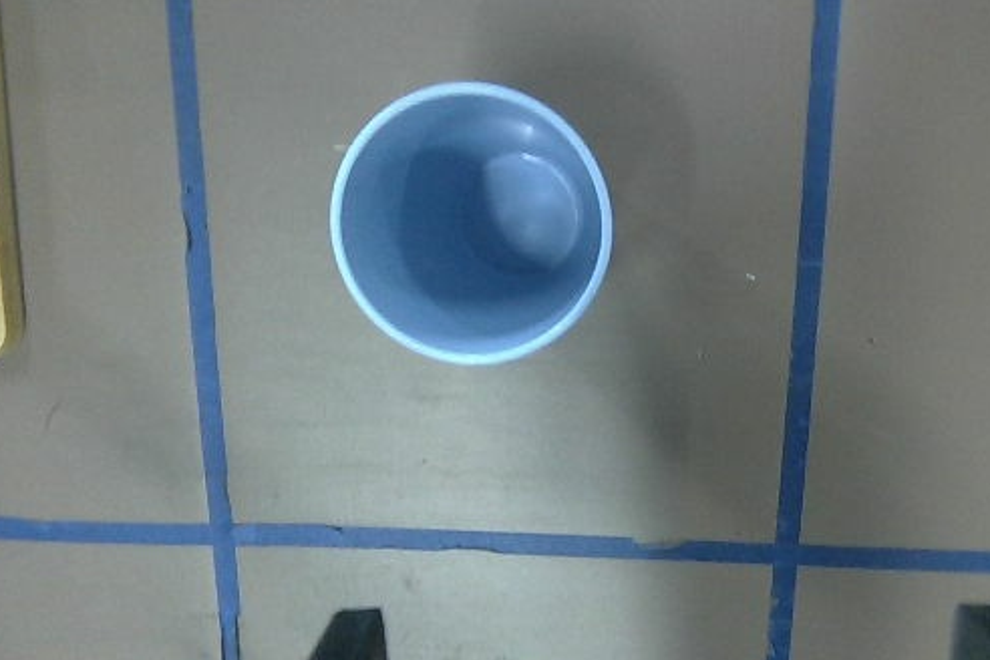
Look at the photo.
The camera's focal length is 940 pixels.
Prompt: Give the depth of the cup seen at <469, 212> relative to the camera. Report lengths in cm.
Response: around 36.1 centimetres

Prompt: Gripper needs to face the cup seen at <469, 212>. What's the shift across and up/down, in cm?
Response: 6.6 centimetres to the left, 6.7 centimetres up

